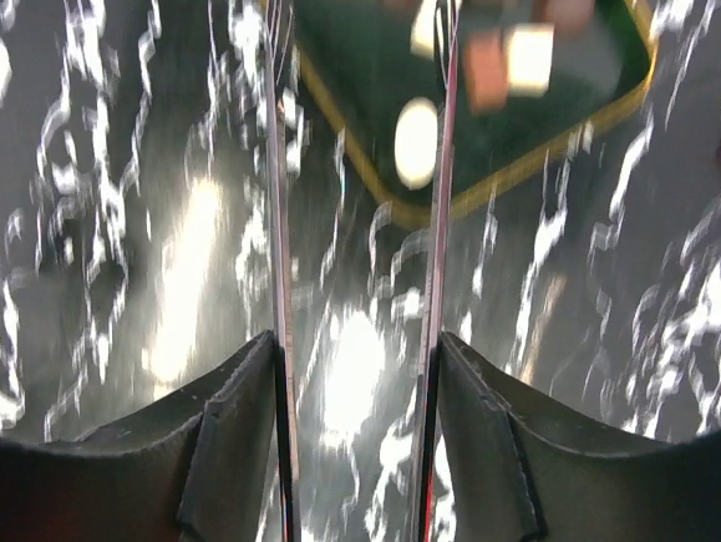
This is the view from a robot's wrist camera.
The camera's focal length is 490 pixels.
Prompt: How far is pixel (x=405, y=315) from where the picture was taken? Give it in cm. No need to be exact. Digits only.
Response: 33

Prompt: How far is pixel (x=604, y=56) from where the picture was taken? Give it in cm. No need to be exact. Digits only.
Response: 30

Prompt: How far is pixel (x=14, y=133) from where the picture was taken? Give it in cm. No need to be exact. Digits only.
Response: 32

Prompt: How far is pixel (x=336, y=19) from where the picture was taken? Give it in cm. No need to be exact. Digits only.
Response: 30

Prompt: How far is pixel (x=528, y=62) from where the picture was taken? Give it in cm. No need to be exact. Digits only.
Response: 29

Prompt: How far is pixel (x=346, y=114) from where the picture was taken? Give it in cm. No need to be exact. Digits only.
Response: 31

